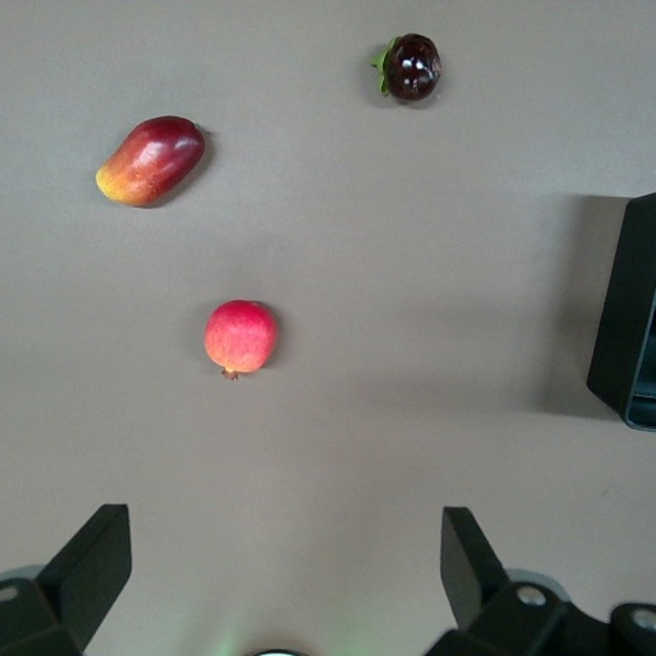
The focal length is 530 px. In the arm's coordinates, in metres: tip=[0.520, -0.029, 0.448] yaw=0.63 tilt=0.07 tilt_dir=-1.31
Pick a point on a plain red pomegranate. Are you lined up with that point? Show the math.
Plain red pomegranate: at (239, 328)
Going straight down, the gripper lands at: (319, 327)
Offset right in the picture ≈ -0.082 m
Offset up in the picture ≈ 0.009 m
Picture right, in the arm's axes = (cos(yaw), sin(yaw)) = (cos(0.63), sin(0.63)) = (0.808, 0.589)
Picture up, in the arm's axes = (-sin(yaw), cos(yaw)) = (-0.589, 0.808)
Move = offset right × picture right + offset up × picture up = -0.082 × (0.808, 0.589) + 0.009 × (-0.589, 0.808) = (-0.072, -0.041) m
New position = tip + move = (0.520, -0.029) + (-0.072, -0.041) = (0.448, -0.070) m
Distance to move = √((-0.072)² + (-0.041)²) = 0.083 m
Lined up (within 0.02 m)? 0.083 ≥ 0.02, so no
